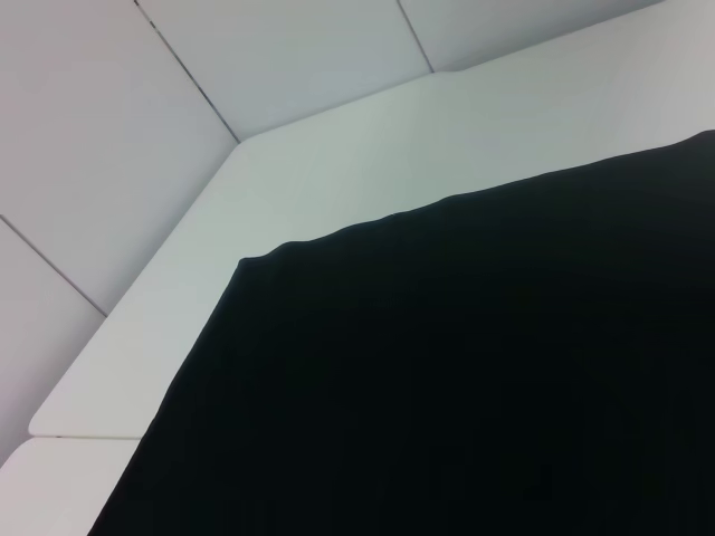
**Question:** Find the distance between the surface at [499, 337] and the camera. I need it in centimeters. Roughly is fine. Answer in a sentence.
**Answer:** Relative to the camera, the surface at [499, 337] sits at a depth of 50 centimeters.

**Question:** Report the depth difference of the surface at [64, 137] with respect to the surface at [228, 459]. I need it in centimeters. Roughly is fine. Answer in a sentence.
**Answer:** The front-to-back separation from the surface at [228, 459] back to the surface at [64, 137] is 36 centimeters.

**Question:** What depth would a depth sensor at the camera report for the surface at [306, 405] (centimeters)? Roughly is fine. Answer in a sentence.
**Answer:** From where the picture was taken, the surface at [306, 405] is about 56 centimeters away.

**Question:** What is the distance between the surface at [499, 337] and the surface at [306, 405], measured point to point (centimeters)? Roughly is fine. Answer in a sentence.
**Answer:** The surface at [499, 337] and the surface at [306, 405] sit about 17 centimeters from each other.

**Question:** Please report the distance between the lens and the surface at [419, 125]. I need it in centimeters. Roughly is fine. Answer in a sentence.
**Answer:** From the lens, the surface at [419, 125] is about 84 centimeters away.

